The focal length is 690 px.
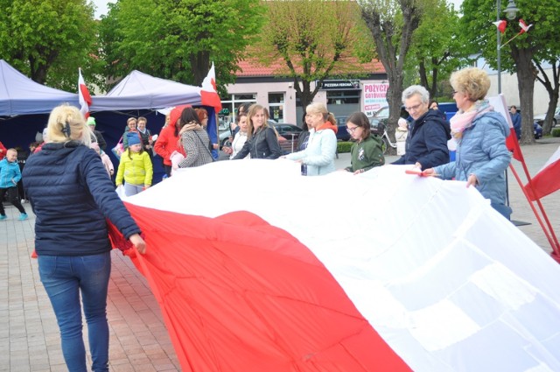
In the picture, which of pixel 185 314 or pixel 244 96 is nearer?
pixel 185 314

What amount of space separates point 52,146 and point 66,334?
4.00 ft

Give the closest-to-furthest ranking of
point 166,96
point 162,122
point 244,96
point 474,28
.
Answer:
point 166,96 < point 162,122 < point 474,28 < point 244,96

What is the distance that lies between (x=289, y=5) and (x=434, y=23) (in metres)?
9.59

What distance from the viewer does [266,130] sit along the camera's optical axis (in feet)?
27.0

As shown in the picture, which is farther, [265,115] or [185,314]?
[265,115]

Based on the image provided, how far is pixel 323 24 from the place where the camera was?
136 ft

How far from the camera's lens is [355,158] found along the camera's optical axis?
7.30 meters

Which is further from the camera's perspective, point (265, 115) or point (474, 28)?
point (474, 28)

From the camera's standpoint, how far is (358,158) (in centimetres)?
726

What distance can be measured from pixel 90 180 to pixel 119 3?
119 feet

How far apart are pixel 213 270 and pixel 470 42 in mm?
30678

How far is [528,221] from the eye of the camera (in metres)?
11.0

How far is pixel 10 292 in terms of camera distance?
8133 mm

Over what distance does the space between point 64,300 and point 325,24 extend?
128ft

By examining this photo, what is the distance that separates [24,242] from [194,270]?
8582mm

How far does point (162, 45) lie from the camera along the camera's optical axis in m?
34.5

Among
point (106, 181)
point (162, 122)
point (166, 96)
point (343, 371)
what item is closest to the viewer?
point (343, 371)

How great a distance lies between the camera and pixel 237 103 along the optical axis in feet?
172

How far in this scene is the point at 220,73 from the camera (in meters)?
39.9

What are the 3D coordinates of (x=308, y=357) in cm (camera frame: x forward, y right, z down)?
(354, 15, 88)

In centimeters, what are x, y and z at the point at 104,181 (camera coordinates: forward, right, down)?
(426, -108, -3)

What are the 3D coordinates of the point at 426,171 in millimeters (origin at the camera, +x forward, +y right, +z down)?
(5105, 1083, -110)
